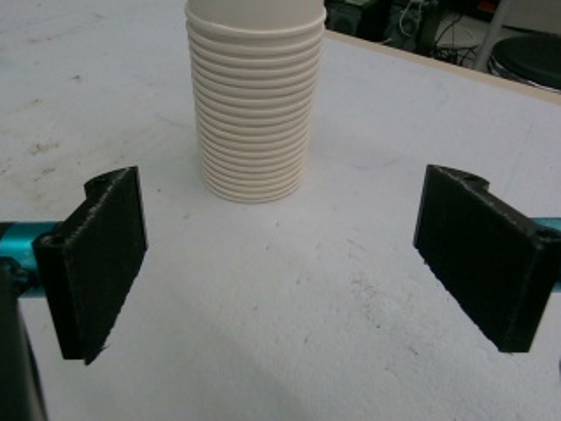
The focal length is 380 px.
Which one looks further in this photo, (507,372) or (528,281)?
(507,372)

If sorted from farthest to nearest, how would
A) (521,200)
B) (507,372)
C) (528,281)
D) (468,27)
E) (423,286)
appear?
(468,27) > (521,200) > (423,286) > (507,372) > (528,281)

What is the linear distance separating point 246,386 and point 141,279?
0.078m

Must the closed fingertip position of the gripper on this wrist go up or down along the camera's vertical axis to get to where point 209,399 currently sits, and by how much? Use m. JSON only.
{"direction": "down", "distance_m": 0.073}

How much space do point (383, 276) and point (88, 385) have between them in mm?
154

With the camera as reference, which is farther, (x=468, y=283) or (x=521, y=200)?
(x=521, y=200)

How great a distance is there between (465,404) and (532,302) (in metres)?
0.114

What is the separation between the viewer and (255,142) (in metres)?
0.211

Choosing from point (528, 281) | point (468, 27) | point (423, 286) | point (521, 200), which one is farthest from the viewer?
point (468, 27)

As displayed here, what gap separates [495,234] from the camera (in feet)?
0.280

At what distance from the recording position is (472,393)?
0.172 m

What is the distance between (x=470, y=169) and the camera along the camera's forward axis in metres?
0.289

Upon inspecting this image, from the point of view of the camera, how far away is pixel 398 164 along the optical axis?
287 millimetres

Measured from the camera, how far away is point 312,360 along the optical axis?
17.5 cm

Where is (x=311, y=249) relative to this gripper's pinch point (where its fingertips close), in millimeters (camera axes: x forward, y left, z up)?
(109, -17, -16)

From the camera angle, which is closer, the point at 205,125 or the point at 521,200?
the point at 205,125

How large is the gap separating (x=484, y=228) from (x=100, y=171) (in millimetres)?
243

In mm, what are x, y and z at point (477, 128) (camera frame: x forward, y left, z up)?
(329, -163, 68)

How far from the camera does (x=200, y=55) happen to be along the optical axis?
189 mm

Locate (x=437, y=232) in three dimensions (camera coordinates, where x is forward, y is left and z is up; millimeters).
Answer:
(106, -42, -6)

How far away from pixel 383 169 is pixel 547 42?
1.089 m

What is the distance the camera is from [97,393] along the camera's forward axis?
0.156m

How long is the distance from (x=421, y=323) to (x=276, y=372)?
7.7 cm

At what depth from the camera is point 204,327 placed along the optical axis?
0.182 metres

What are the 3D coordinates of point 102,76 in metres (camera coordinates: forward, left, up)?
(0.357, 0.174, 0.131)

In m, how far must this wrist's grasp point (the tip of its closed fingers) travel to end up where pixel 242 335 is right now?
0.088

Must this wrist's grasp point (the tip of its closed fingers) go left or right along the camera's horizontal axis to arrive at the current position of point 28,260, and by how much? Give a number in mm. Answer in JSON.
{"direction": "left", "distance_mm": 52}
